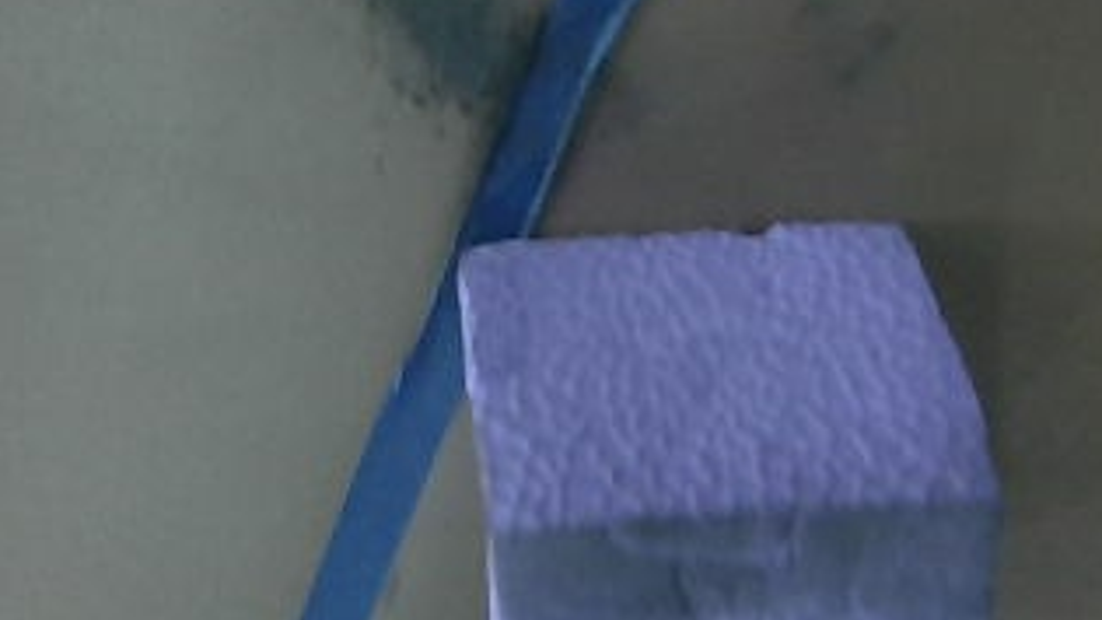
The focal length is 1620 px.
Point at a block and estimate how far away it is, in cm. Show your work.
Pixel: (725, 425)
Edge pixels: (490, 602), (990, 569)
Size in pixels = √((990 - 490)² + (602 - 569)²) = 501 px
Real size ≈ 5.2 cm
Distance from the camera = focal length · real size / size in pixels = 1620 · 5.2 / 501 = 16.8 cm
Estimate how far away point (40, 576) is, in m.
0.24
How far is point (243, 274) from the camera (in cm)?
22.0
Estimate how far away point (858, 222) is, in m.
0.22
